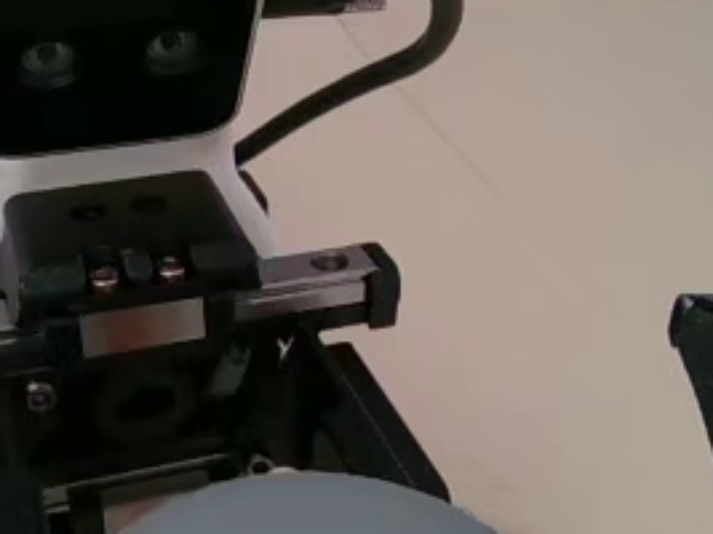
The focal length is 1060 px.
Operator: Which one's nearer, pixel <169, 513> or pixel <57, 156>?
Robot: Pixel <169, 513>
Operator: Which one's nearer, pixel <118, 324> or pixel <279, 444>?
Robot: Pixel <118, 324>
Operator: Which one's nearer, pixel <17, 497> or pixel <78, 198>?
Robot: Pixel <17, 497>
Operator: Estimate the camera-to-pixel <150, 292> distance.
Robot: 15.5 cm
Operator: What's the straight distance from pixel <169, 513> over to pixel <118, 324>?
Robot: 6.9 cm
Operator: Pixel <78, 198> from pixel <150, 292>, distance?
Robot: 2.6 cm
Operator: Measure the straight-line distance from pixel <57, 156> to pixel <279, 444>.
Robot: 6.1 cm
